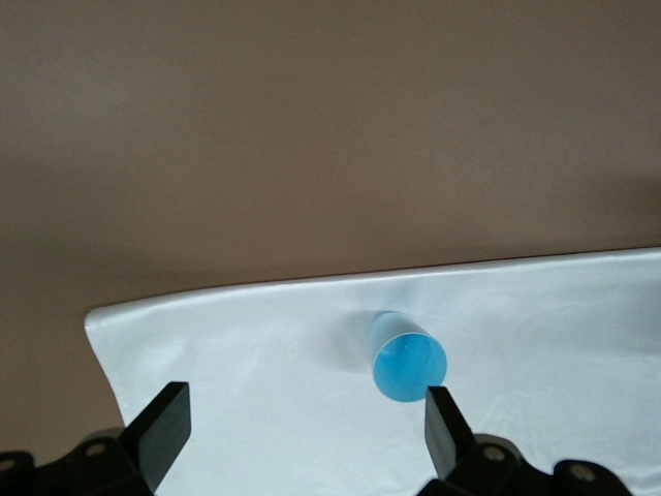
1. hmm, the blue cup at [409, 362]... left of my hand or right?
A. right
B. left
A
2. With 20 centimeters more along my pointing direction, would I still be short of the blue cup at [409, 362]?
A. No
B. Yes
B
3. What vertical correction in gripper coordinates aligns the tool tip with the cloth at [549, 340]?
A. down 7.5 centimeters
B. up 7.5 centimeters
A
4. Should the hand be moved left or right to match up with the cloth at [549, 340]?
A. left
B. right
B
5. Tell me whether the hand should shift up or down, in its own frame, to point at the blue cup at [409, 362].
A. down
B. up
A
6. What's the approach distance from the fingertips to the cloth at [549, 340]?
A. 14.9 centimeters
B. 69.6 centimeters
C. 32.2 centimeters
C
